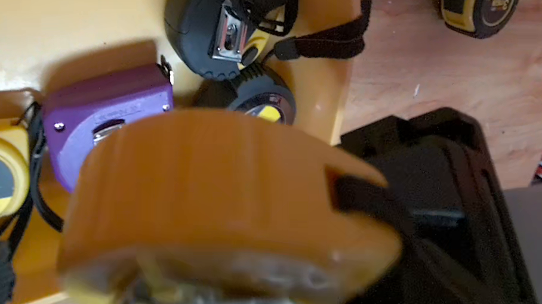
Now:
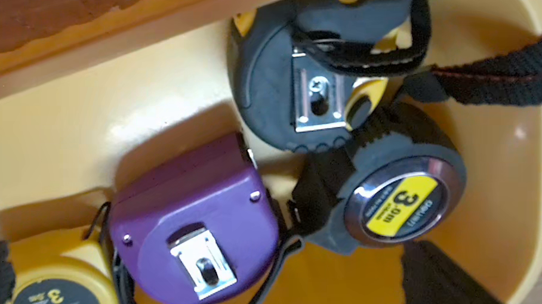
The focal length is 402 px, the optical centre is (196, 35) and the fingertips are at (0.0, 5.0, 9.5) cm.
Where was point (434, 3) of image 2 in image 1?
[300, 0]
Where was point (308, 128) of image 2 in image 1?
[219, 57]
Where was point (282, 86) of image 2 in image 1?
[210, 23]
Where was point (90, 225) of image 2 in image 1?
[17, 118]
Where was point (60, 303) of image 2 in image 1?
out of view
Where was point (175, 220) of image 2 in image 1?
[106, 114]
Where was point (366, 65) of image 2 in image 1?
[261, 23]
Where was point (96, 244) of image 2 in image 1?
[24, 131]
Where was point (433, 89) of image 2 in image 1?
[290, 52]
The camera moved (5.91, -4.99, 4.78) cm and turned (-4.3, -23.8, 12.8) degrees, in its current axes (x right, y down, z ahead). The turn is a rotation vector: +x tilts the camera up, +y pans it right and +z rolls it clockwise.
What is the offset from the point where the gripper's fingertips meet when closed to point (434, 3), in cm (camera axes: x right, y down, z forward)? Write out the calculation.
Match in image 1: (300, 0)
Lens distortion: small
Corrected for the turn = (300, 0) rotated by (4.3, 23.8, -12.8) degrees = (497, -92)
Parallax in y = -92 - 3 = -95 px
Pixels from centre = -92 - 35 = -127 px
Depth = (focal length * move down - pixels from centre * move ahead) / parallax = (402 * (-4.99) - (-127) * 4.78) / (-95) = (-2005.98 - (-607.06)) / (-95) = -1398.92 / (-95) = 14.7 cm
Right of the camera = (x - centre x) * depth / focal length = (434 - 196) * 14.7 / 402 = 8.7 cm
Down from the camera = (y - centre y) * depth / focal length = (3 - 35) * 14.7 / 402 = -1.2 cm
Offset = (right, down, depth) - fingertips = (8.7, -1.2, 14.7) - (0.0, 5.0, 9.5) = (8.7, -6.2, 5.2) cm
Between the fingers? no
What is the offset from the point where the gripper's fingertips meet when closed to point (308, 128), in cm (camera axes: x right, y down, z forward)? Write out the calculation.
Match in image 1: (219, 57)
Lens distortion: small
Corrected for the turn = (219, 57) rotated by (4.3, 23.8, -12.8) degrees = (401, 1)
Parallax in y = 1 - 128 = -127 px
Pixels from centre = 1 - 35 = -34 px
Depth = (focal length * move down - pixels from centre * move ahead) / parallax = (402 * (-4.99) - (-34) * 4.78) / (-127) = (-2005.98 - (-162.52)) / (-127) = -1843.46 / (-127) = 14.5 cm
Right of the camera: about 4.1 cm
Down from the camera: about 3.2 cm
Offset = (right, down, depth) - fingertips = (4.1, 3.2, 14.5) - (0.0, 5.0, 9.5) = (4.1, -1.8, 5.0) cm
Between the fingers? no
